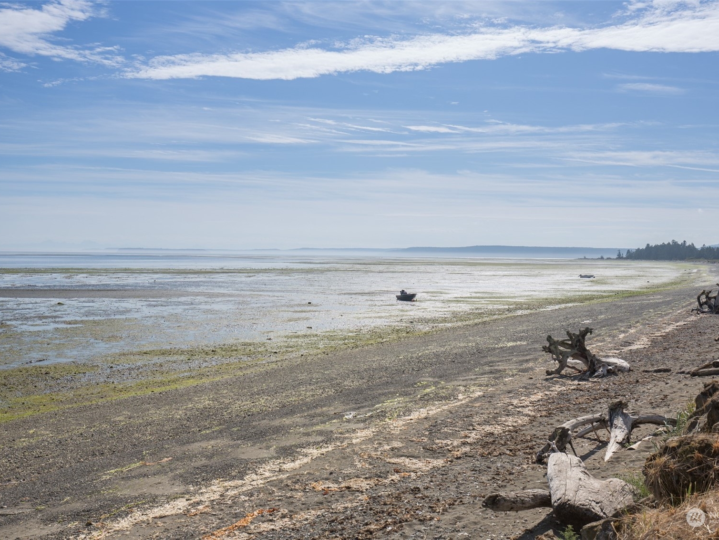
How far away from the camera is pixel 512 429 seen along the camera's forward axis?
1102 cm

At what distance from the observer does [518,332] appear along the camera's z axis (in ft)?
88.5

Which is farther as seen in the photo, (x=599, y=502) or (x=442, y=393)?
(x=442, y=393)

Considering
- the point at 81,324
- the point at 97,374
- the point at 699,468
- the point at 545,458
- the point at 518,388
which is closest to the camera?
the point at 699,468

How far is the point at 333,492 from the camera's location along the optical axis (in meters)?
8.51

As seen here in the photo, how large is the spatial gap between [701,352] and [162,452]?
15.7 metres

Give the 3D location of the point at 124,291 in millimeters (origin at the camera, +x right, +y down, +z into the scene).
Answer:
(-22074, 2076, 55044)

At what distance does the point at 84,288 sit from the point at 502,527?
197ft

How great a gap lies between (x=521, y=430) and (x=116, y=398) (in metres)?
11.5

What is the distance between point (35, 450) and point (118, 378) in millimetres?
7685

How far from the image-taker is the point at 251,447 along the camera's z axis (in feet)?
37.1

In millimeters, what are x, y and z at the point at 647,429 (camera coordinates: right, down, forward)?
(4803, 2664, 9517)

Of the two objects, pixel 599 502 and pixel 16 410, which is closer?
pixel 599 502

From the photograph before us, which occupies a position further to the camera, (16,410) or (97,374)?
(97,374)

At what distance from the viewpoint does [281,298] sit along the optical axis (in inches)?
1911

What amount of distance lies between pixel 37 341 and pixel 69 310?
1312 cm

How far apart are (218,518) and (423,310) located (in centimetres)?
3236

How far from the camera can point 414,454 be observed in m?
10.1

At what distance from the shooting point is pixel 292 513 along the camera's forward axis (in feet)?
25.9

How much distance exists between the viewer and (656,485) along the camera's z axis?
208 inches

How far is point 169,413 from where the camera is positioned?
14.4 m

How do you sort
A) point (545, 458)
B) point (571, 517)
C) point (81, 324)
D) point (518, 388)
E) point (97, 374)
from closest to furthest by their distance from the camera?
point (571, 517) < point (545, 458) < point (518, 388) < point (97, 374) < point (81, 324)

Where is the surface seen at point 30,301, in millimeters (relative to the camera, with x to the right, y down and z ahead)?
(-24967, 2405, 44745)
